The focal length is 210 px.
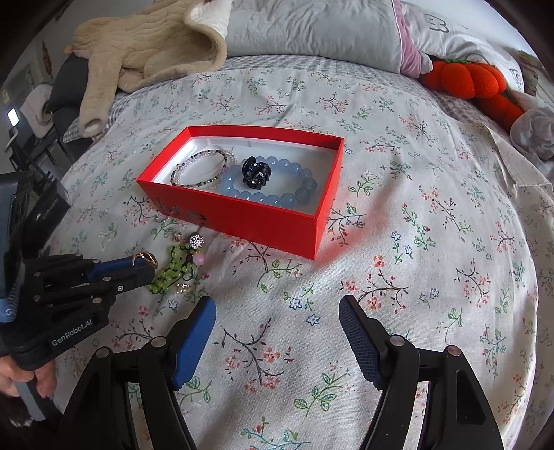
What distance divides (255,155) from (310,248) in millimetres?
104

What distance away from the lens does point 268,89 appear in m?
0.333

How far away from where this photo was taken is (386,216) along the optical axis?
18.3cm

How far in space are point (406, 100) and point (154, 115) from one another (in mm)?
573

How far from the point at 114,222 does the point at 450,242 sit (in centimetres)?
38.5

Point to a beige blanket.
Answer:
(138, 45)

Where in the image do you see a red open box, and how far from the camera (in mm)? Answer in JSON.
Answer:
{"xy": [260, 217], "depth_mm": 144}

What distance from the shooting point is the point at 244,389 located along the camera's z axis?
120 millimetres

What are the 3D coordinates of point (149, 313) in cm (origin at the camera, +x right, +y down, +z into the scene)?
(-11.6, 6.3, 15.9)

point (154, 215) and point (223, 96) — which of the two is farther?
point (223, 96)

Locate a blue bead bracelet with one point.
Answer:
[270,199]

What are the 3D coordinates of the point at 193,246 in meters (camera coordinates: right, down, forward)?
(-0.079, 0.003, 0.188)

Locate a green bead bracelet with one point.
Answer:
[170,273]

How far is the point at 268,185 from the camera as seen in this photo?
0.548 ft

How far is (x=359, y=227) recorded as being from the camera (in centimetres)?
18.3

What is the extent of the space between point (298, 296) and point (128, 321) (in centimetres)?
15.6

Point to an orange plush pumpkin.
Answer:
[464, 78]

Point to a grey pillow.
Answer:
(311, 31)

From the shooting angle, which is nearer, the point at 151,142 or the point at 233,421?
the point at 233,421

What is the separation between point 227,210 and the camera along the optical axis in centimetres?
15.3

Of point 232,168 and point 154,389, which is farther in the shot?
point 232,168

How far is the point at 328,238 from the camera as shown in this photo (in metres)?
0.181

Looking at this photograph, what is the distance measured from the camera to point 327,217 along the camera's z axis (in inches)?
6.93
